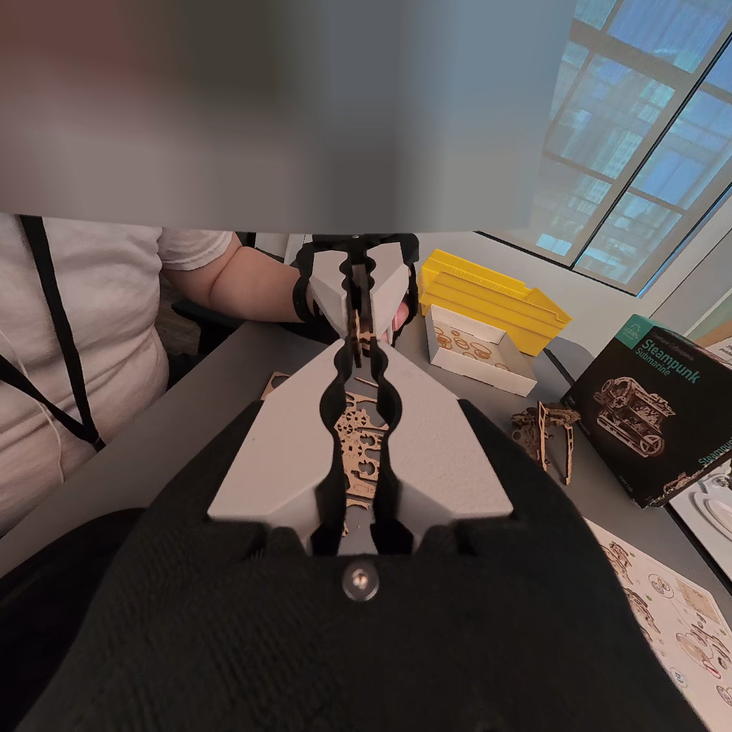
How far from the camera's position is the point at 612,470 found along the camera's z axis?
0.405 meters

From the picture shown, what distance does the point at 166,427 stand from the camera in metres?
0.251

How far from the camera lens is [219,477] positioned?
0.234 ft

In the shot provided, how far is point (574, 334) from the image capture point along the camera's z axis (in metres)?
3.108

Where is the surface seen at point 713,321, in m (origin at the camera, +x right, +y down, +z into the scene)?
(2.924, -0.373, 2.581)

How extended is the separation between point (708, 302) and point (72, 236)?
150.31 inches

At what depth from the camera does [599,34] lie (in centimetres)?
210.2

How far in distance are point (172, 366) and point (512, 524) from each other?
1.710ft

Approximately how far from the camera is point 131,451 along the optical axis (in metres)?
0.226

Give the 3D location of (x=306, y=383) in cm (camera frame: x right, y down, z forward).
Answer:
(-2.0, 0.6, 10.2)

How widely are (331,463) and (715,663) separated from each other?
0.374 meters

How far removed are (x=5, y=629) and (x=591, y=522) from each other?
434 mm

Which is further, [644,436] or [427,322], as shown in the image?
[427,322]

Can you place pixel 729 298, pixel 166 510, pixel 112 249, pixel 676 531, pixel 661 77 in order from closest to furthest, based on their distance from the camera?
pixel 166 510 → pixel 112 249 → pixel 676 531 → pixel 661 77 → pixel 729 298

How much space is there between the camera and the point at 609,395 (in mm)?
438

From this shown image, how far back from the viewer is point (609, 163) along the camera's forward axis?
245.6 centimetres

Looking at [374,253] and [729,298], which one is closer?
[374,253]

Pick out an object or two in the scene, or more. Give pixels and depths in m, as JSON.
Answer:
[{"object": "grey table", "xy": [237, 368], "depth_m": 0.335}]
